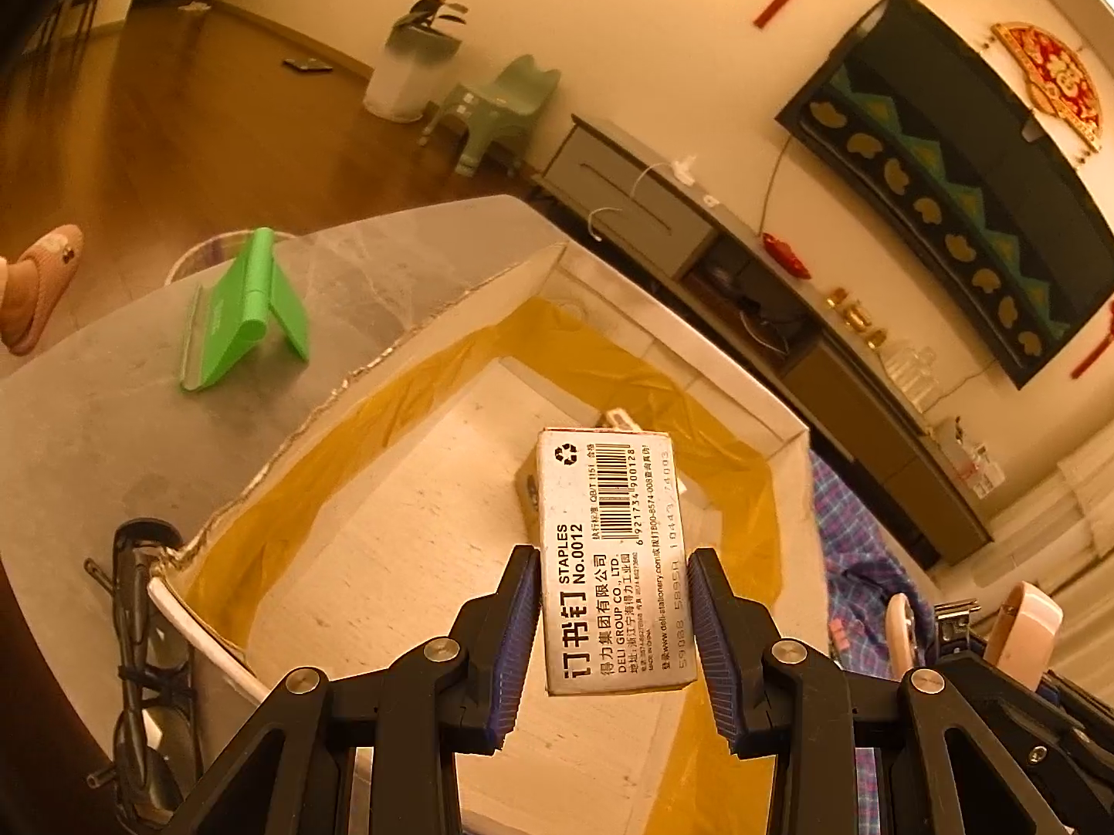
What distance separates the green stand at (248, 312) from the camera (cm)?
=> 19.3 centimetres
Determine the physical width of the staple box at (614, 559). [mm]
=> 36 millimetres
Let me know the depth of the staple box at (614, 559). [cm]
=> 11.1 centimetres
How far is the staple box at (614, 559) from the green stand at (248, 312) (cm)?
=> 23.1 centimetres
